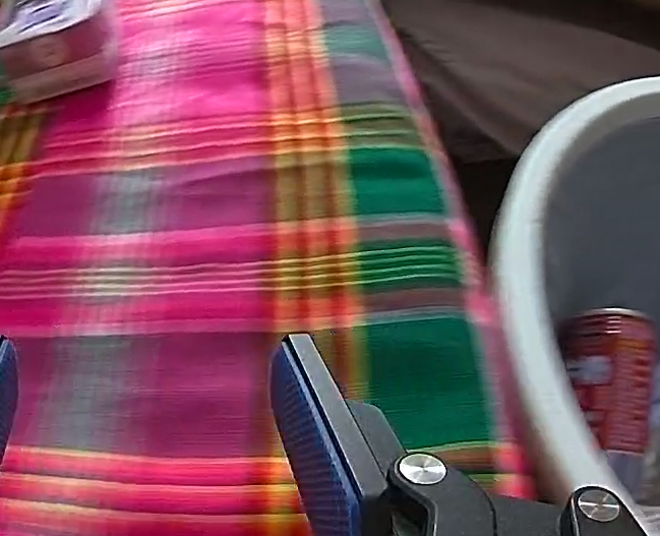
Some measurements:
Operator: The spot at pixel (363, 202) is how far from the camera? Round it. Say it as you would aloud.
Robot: Nine inches
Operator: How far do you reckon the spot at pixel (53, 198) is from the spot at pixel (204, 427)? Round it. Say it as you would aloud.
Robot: Five inches
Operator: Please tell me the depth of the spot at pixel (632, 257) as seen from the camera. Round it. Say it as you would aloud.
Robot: Eleven inches
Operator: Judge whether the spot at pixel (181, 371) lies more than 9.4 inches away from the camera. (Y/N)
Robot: N
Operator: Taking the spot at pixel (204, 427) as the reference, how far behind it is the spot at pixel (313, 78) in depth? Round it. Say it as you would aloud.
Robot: Four inches
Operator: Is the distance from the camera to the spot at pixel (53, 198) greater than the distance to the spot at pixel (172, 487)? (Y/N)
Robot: Y
